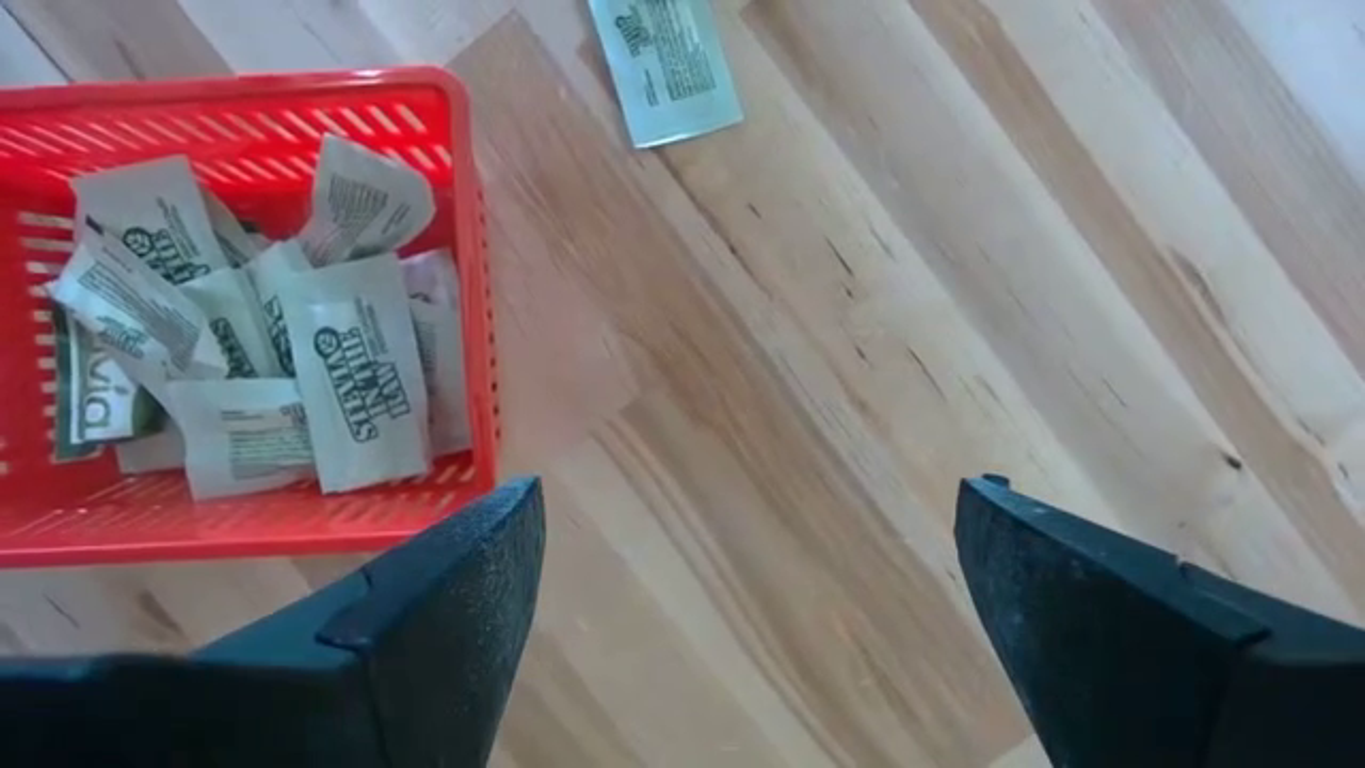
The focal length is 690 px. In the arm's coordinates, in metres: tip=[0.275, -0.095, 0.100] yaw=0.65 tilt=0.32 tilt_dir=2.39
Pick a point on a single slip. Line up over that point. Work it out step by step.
Single slip: at (666, 62)
Going straight down, the gripper lands at: (745, 429)
Error right in the picture ≈ -0.025 m
Error up in the picture ≈ 0.114 m
Picture right, in the arm's axes = (cos(yaw), sin(yaw)) = (cos(0.65), sin(0.65)) = (0.796, 0.605)
Picture up, in the arm's axes = (-sin(yaw), cos(yaw)) = (-0.605, 0.796)
Move = error right * picture right + error up * picture up = -0.025 * (0.796, 0.605) + 0.114 * (-0.605, 0.796) = (-0.089, 0.076) m
Goal = tip + move = (0.275, -0.095) + (-0.089, 0.076) = (0.186, -0.019) m
Distance to move = sqrt((-0.089)^2 + 0.076^2) = 0.117 m
Lined up before moving (within 0.02 m)? 0.117 >= 0.02, so no
